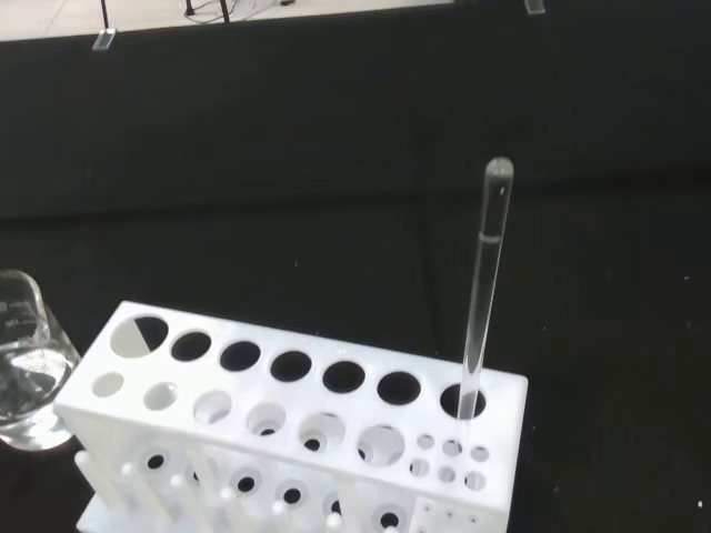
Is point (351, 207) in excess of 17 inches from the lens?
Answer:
Yep
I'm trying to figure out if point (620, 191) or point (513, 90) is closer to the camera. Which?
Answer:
point (620, 191)
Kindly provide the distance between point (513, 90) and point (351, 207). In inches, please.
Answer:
8.7
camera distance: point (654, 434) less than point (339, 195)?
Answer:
Yep
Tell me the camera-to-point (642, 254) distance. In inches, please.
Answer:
19.7
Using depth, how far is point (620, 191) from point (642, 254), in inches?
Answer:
2.8
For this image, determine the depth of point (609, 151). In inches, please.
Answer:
23.1
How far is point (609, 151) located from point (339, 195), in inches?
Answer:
9.3
